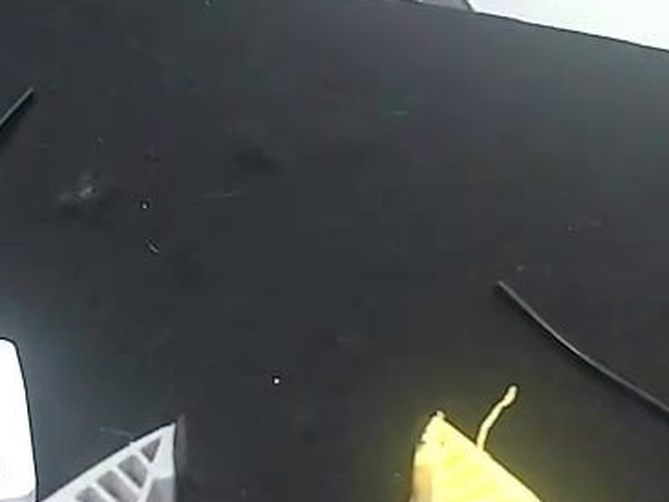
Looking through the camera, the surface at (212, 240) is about 29.6 cm away.
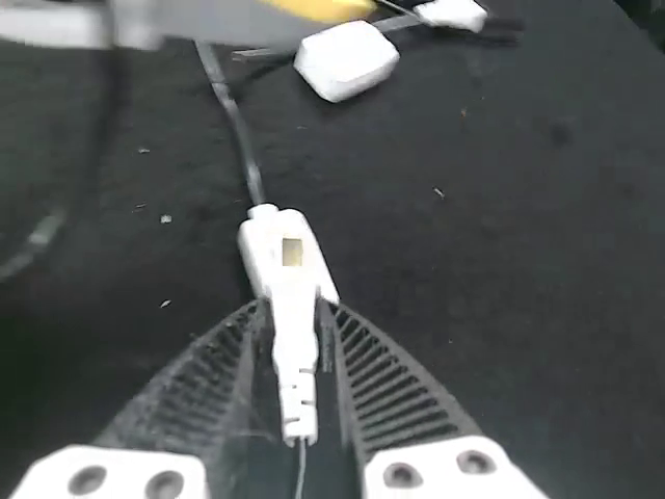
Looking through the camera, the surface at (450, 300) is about 23.1 cm away.
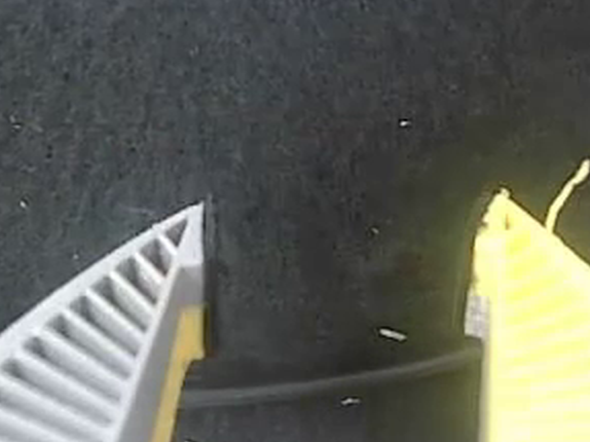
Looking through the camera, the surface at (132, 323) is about 10.9 cm away.
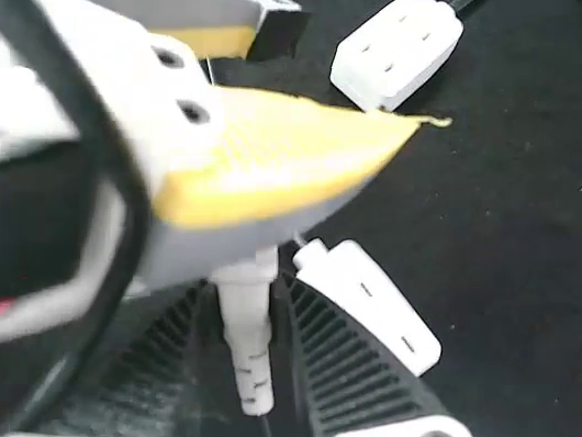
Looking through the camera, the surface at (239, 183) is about 5.9 cm away.
